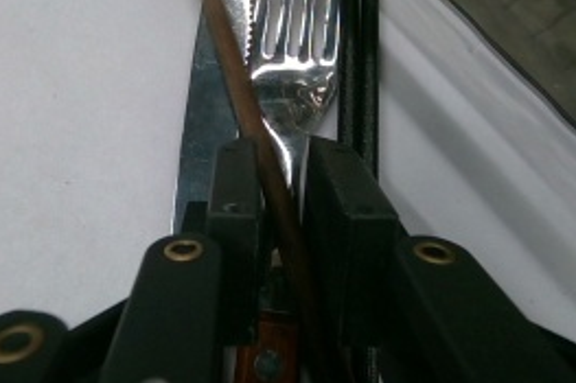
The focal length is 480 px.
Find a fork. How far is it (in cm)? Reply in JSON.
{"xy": [294, 68], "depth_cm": 12.5}
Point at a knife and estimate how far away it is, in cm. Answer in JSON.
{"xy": [209, 125], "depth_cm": 12.1}
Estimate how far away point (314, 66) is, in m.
0.12
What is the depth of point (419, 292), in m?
0.06
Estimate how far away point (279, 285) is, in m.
0.09
